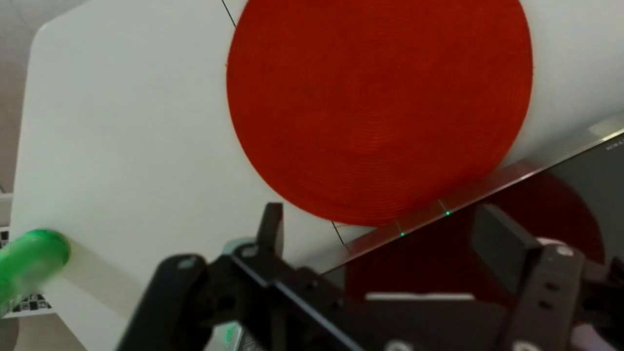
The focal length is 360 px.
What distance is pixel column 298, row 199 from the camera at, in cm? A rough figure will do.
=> 48 centimeters
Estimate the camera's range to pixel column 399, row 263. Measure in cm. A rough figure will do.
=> 42 centimeters
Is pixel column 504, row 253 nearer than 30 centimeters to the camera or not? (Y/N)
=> Y
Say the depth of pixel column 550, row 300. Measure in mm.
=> 86 millimeters
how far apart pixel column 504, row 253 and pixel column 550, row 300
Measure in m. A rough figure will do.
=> 0.05 meters
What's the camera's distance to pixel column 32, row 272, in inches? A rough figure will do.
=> 17 inches
